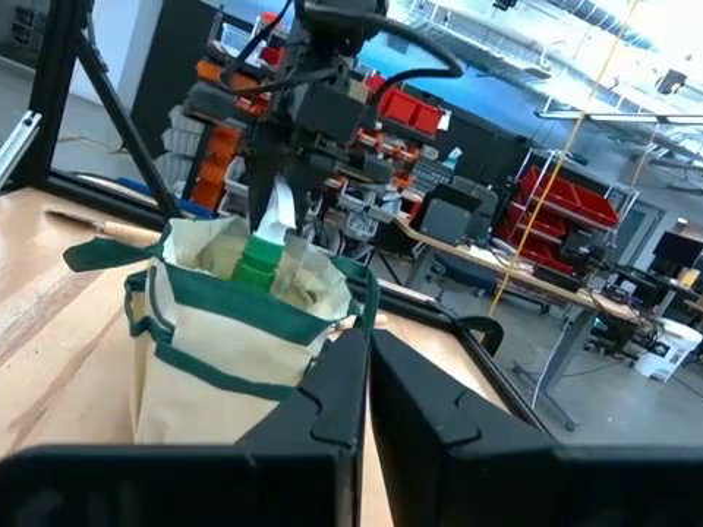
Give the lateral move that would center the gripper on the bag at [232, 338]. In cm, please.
Left by 5.7 centimetres.
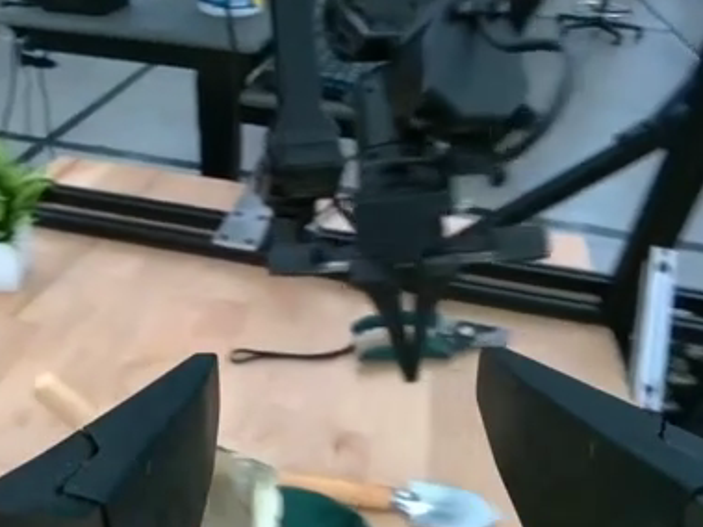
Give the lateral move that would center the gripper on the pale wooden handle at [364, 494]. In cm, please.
Right by 4.6 centimetres.
